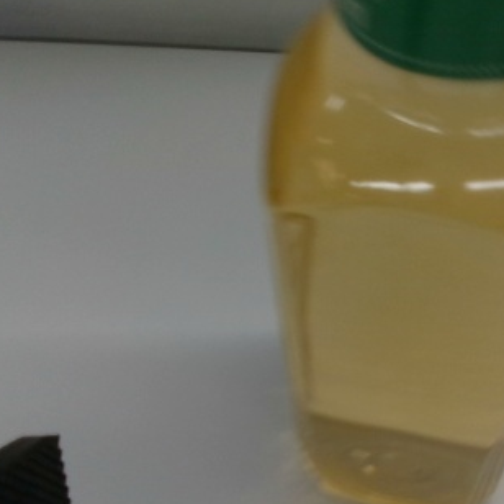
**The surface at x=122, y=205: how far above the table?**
0.000 m

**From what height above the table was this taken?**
0.192 m

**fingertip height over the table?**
0.078 m

